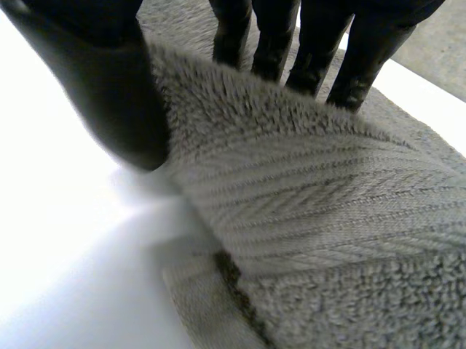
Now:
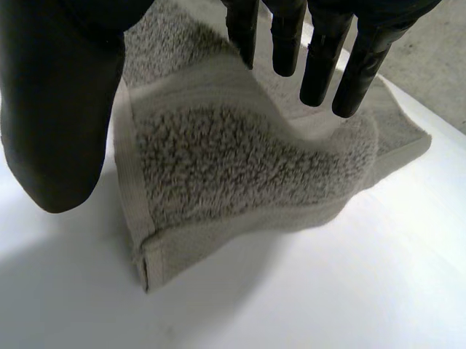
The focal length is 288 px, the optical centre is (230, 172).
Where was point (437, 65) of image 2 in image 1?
out of view
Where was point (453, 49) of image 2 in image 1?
out of view
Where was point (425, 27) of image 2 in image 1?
out of view
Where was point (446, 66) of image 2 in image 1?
out of view
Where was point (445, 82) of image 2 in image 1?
out of view
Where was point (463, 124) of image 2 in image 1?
out of view
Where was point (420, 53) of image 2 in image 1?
out of view
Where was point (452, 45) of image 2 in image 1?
out of view
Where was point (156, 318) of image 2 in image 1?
out of view
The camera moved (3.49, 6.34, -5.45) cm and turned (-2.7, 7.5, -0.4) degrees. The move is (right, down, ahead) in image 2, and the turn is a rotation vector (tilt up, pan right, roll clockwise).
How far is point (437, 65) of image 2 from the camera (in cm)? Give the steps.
In image 1: out of view, so can't triangulate
Estimated depth ≈ 59.4 cm
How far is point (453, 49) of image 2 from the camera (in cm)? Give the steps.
In image 1: out of view, so can't triangulate
Estimated depth ≈ 57.2 cm
